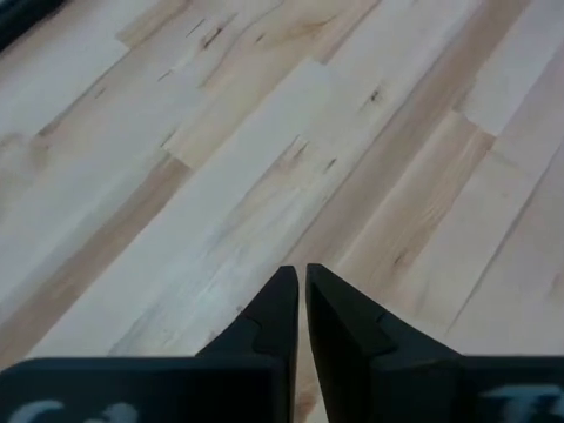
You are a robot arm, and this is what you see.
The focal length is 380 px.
[request] How much distance lies between the surface at [129, 29] and the surface at [96, 86], point to point (m)?
[reply] ~0.068 metres
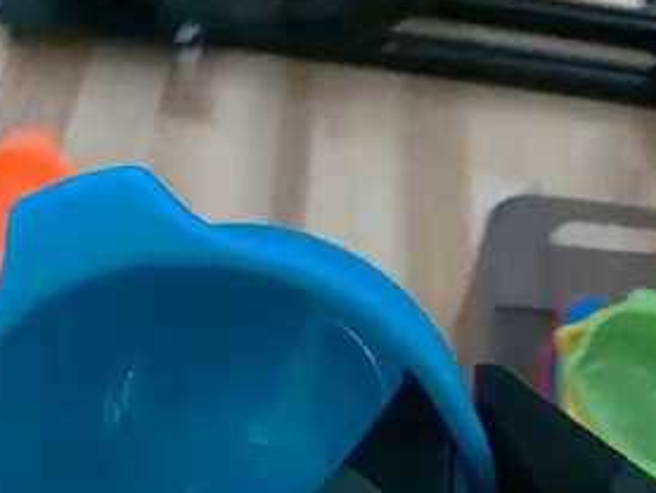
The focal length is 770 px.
[request] How much distance lies between the surface at [616, 95] and the surface at [3, 437], point to point (m)?
[reply] ~0.463 metres
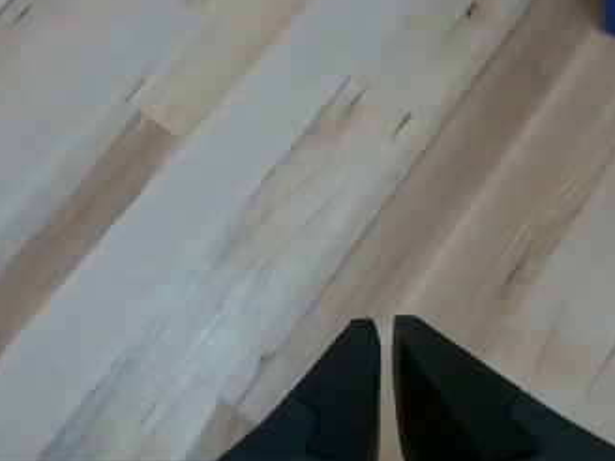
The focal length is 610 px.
[request] How much distance lies between the surface at [47, 407] and the surface at [149, 446], point to point (m)?
[reply] ~0.049 metres
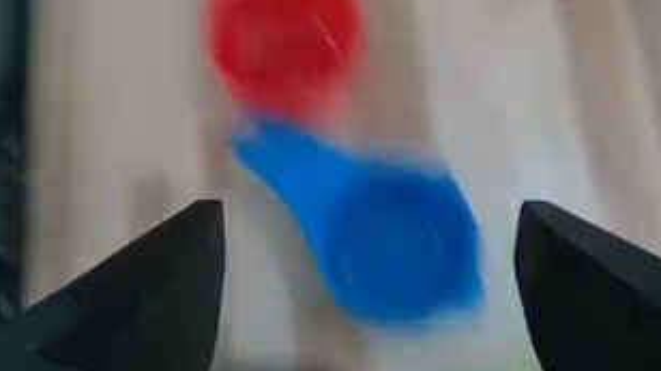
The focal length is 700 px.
[request] How much distance lies between the surface at [166, 93] and the surface at [215, 121], point to point (m)?
[reply] ~0.035 metres
